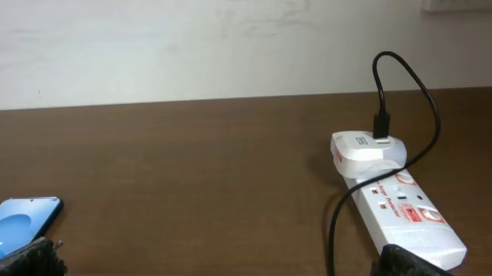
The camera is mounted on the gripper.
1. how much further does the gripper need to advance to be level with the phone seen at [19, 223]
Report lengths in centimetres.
About 20.6 cm.
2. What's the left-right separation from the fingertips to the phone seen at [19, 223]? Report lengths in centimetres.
21.3 cm to the left.
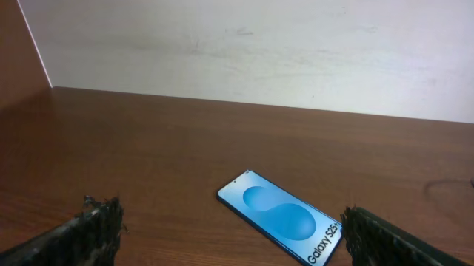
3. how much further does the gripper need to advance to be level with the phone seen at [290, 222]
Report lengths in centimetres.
About 14.9 cm.
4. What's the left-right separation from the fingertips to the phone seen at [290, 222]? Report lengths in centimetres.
6.7 cm to the right.
